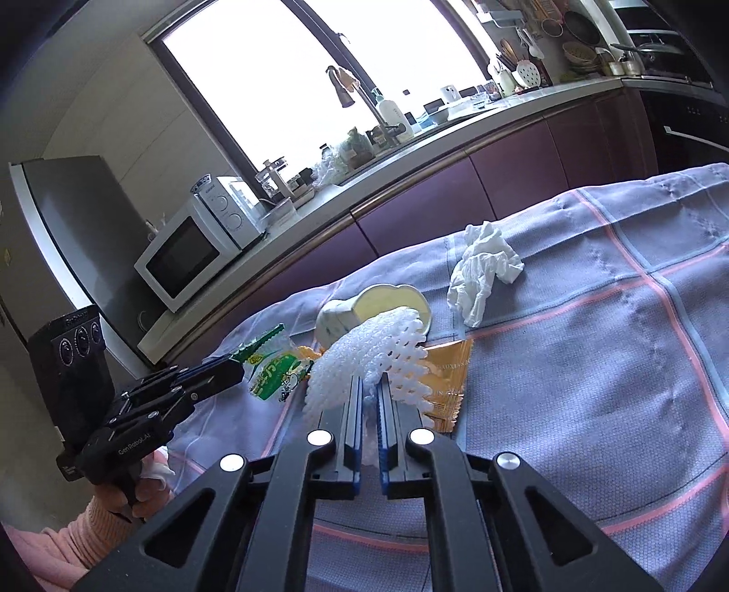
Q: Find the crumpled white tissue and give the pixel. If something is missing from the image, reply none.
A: (x=482, y=269)
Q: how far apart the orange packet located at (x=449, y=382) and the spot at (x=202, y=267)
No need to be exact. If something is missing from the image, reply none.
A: Roughly 880 mm.
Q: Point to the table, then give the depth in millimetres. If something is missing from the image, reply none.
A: (x=592, y=364), 125 mm
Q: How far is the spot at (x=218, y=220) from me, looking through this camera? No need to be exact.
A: The camera is 746 mm from the spot at (x=218, y=220).
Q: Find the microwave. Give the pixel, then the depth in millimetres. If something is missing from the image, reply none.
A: (x=191, y=254), 769 mm
